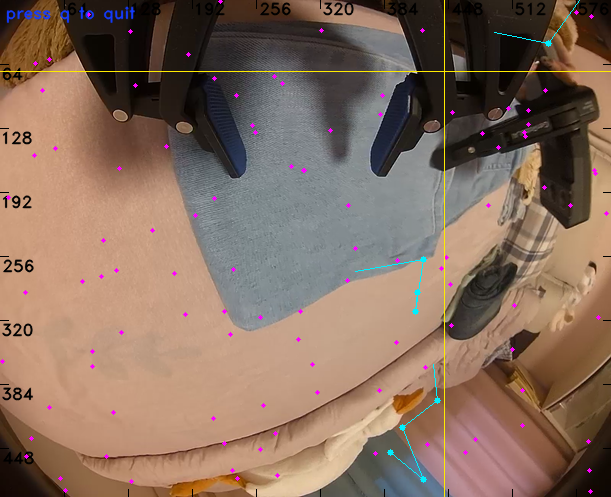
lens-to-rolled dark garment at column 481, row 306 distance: 46.7 centimeters
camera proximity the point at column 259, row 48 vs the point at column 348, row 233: the point at column 259, row 48
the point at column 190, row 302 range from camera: 15.1 centimeters
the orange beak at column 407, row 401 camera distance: 62.3 centimeters
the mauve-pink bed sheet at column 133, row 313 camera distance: 13.0 centimeters
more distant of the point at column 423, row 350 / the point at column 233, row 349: the point at column 423, row 350
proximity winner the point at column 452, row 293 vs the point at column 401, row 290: the point at column 401, row 290
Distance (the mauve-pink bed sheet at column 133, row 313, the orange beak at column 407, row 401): 87.1 centimeters
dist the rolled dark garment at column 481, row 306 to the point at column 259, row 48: 66.9 centimeters
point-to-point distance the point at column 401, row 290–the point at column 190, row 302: 27.3 centimeters
